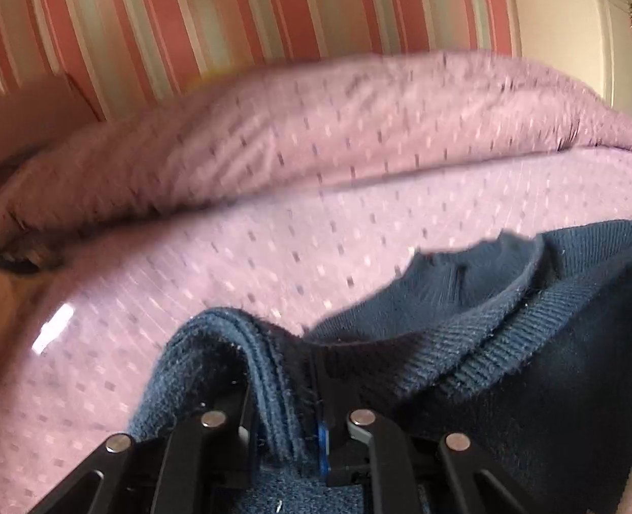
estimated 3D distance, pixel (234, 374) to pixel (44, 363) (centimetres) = 38
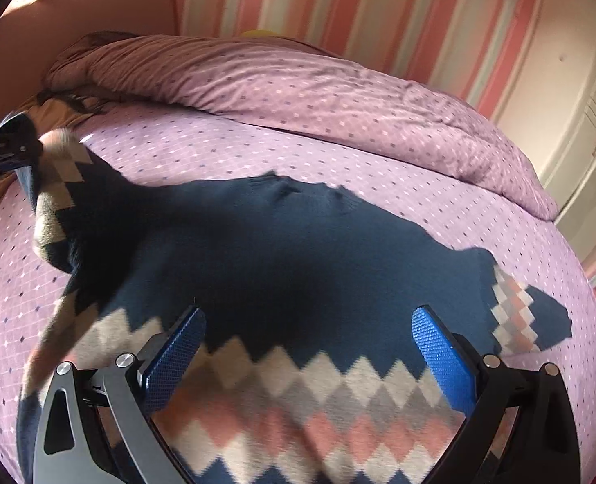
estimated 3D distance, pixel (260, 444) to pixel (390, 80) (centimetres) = 88
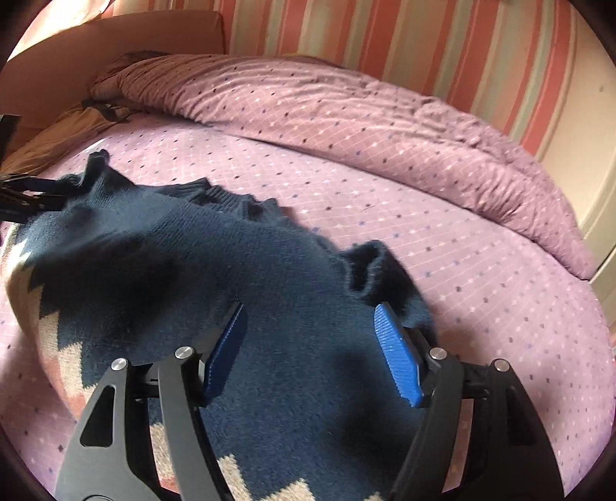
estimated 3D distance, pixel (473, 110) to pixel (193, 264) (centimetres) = 146
